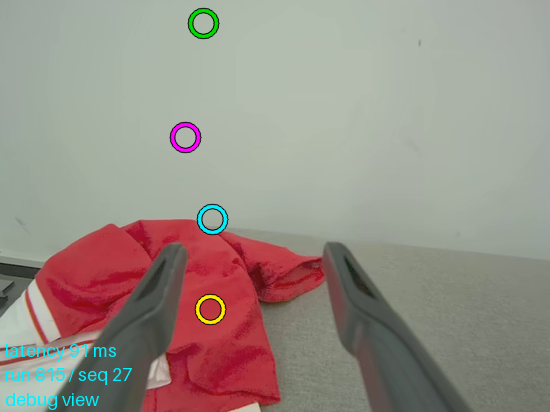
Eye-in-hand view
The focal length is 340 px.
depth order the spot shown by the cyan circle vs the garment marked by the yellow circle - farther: The spot shown by the cyan circle
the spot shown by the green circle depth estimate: 0.602 m
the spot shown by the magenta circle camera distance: 0.678 m
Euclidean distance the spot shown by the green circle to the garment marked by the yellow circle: 0.532 m
